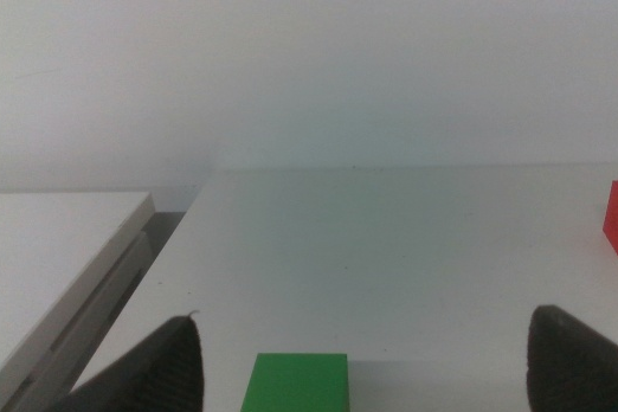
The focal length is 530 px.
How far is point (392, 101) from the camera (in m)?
0.613
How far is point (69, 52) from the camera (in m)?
0.595
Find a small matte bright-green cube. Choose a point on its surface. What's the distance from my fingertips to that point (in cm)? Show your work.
Where the fingertips would meet: pixel (369, 344), depth ≈ 11.9 cm
Small matte bright-green cube: pixel (297, 388), depth ≈ 27.5 cm
Ahead = object depth - fingertip depth = 27.5 - 11.9 = 15.6 cm
Right of the fingertips ≈ -3.2 cm
Down from the fingertips ≈ 6.0 cm
Distance = sqrt(ahead^2 + right^2 + down^2) = sqrt(15.6^2 + (-3.2)^2 + 6.0^2) = 17.0 cm
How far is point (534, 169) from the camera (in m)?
0.621
